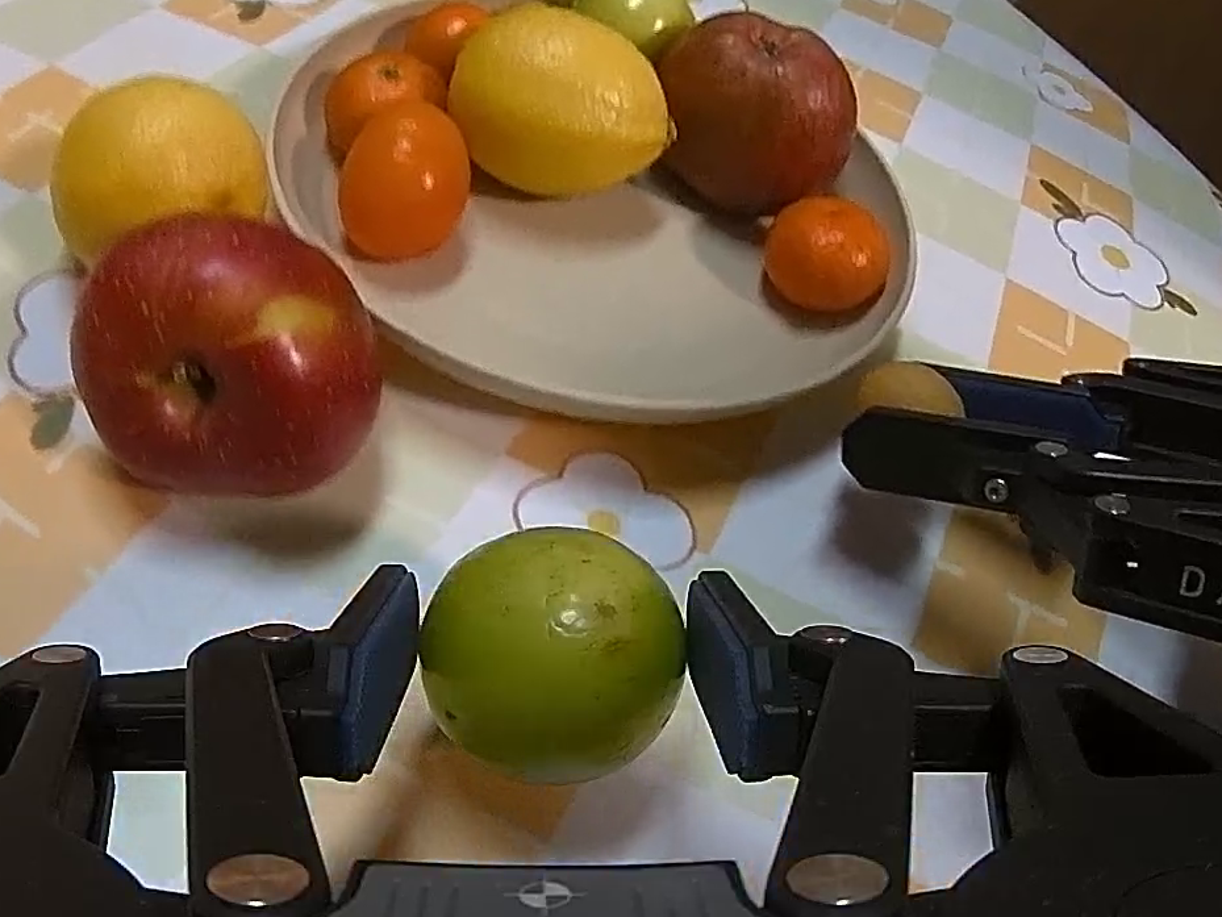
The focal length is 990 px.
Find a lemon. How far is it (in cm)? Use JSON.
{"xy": [555, 107], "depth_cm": 26.3}
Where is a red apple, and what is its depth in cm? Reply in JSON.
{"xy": [220, 338], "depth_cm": 18.2}
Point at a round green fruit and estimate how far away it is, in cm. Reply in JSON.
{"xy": [549, 634], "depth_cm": 13.4}
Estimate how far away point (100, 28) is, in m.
0.334
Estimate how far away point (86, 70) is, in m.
0.314
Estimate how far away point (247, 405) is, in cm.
18.6
